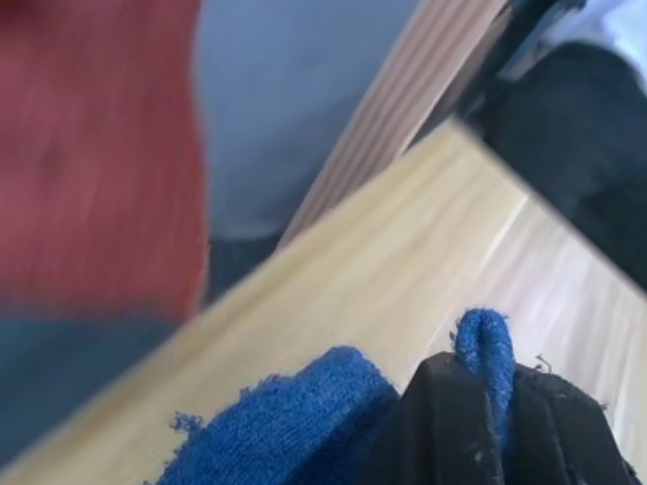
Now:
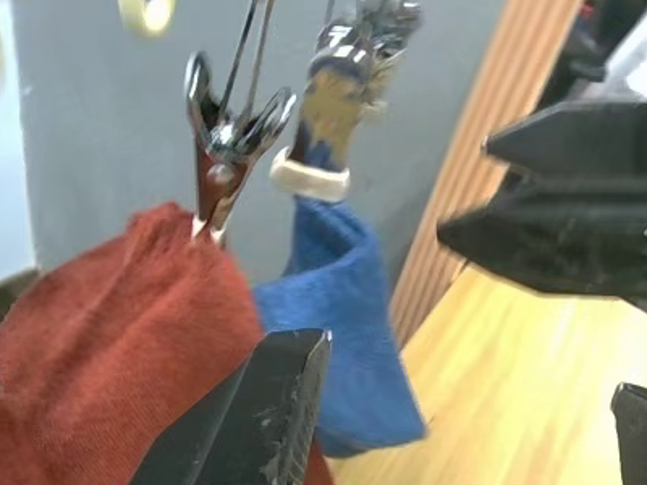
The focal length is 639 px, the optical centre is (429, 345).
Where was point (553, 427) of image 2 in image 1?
hidden
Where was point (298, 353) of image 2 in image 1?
on the gripper
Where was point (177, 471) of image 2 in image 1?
on the gripper
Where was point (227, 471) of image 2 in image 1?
on the gripper
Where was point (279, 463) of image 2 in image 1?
on the gripper
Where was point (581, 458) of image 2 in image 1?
hidden
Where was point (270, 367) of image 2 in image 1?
on the gripper
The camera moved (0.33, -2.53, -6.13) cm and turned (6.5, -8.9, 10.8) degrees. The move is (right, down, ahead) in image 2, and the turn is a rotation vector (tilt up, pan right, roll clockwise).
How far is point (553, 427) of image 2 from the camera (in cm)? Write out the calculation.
Match in image 1: hidden, so can't triangulate
Depth ~ 39.5 cm
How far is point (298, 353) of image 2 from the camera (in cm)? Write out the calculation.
Match in image 1: it moves with the camera, so can't triangulate
Depth ~ 8.5 cm
